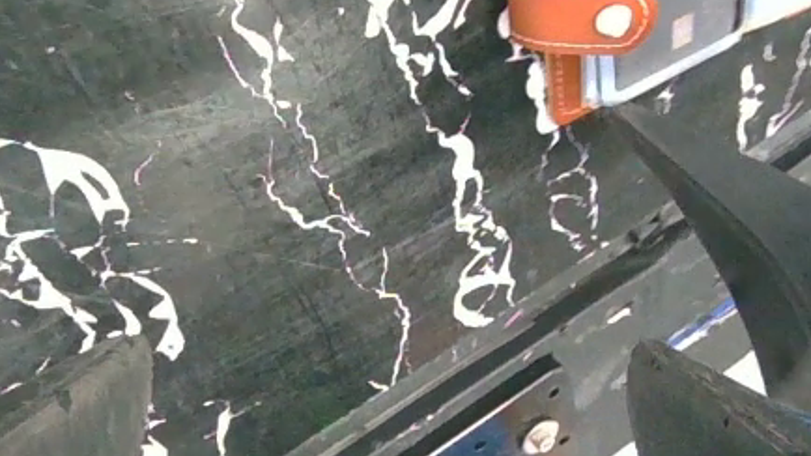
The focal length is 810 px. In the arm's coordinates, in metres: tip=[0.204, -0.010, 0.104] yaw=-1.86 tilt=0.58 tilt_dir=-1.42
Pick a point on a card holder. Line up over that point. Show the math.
Card holder: pixel (578, 17)
Where the gripper would land: (211, 149)
Gap right in the picture ≈ 0.095 m
Gap up in the picture ≈ 0.027 m
Picture right, in the arm's axes = (cos(yaw), sin(yaw)) = (cos(-1.86), sin(-1.86)) = (-0.285, -0.958)
Picture up, in the arm's axes = (-sin(yaw), cos(yaw)) = (0.958, -0.285)
Move = gap right * picture right + gap up * picture up = 0.095 * (-0.285, -0.958) + 0.027 * (0.958, -0.285) = (-0.001, -0.099) m
Target = tip + move = (0.204, -0.010) + (-0.001, -0.099) = (0.203, -0.109) m
Distance to move = sqrt((-0.001)^2 + (-0.099)^2) = 0.099 m
Lined up already (within 0.02 m)? 0.099 >= 0.02, so no
